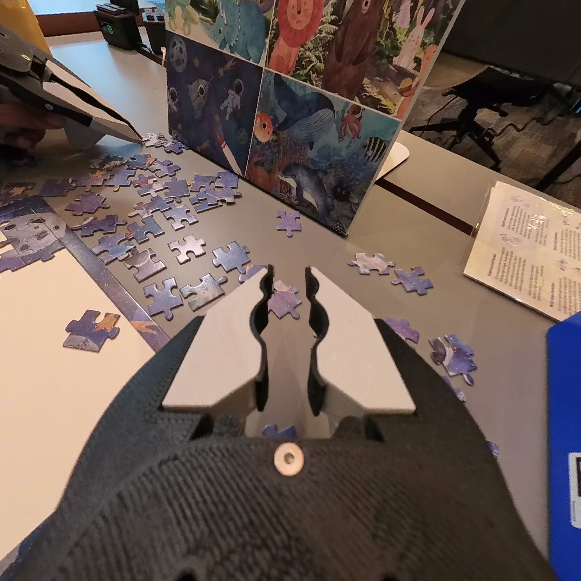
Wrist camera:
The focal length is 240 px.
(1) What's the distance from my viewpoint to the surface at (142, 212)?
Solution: That's 266 millimetres.
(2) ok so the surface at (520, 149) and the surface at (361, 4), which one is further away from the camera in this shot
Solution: The surface at (520, 149) is the more distant one.
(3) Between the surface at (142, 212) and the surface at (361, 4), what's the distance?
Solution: ~266 millimetres
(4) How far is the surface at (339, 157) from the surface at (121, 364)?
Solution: Roughly 259 millimetres in a straight line.
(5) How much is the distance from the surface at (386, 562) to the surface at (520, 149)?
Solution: About 2902 millimetres apart.
